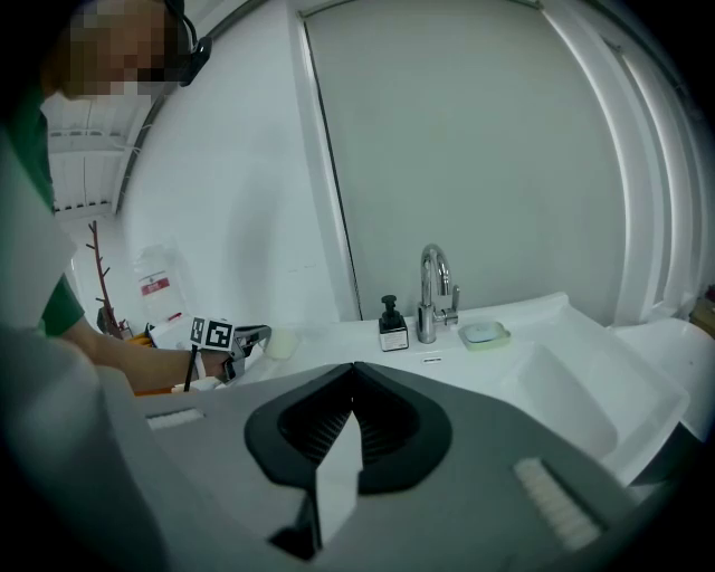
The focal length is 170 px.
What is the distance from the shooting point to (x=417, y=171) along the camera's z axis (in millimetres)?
450

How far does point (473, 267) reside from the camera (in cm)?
50.0

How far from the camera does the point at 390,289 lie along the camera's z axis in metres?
0.584

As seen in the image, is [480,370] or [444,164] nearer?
[480,370]

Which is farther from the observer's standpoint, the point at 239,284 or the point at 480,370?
the point at 239,284

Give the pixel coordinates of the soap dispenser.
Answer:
[393,325]

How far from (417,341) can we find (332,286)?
32.6 cm

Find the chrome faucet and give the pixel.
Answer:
[434,294]

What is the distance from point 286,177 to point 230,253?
1.300 ft

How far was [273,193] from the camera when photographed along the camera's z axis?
19.33 inches

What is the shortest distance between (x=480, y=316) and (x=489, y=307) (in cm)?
6.9

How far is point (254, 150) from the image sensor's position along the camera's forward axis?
0.456m

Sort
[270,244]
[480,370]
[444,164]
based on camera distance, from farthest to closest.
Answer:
[270,244] → [444,164] → [480,370]

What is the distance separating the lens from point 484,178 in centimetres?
40.5

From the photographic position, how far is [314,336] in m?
0.581

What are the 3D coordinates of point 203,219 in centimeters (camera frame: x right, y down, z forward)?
(-70.3, -29.2, 60.2)

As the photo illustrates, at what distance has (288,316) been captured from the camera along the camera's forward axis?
2.085 ft

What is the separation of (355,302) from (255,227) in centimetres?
45.5

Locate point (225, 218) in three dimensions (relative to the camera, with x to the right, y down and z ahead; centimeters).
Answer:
(-53.2, -26.2, 56.7)
